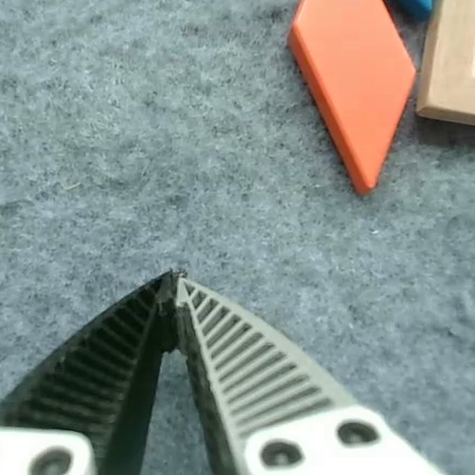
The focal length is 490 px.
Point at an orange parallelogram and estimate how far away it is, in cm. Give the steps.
Pixel: (354, 63)
Endpoints: (309, 89), (404, 45)
Size in the image = sqrt((404 - 309)^2 + (89 - 45)^2) = 105 px
Real size ≈ 2.6 cm
Depth = focal length * real size / size in the image = 490 * 2.6 / 105 = 12.1 cm
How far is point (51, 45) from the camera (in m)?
0.142
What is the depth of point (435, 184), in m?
0.132
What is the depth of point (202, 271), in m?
0.133
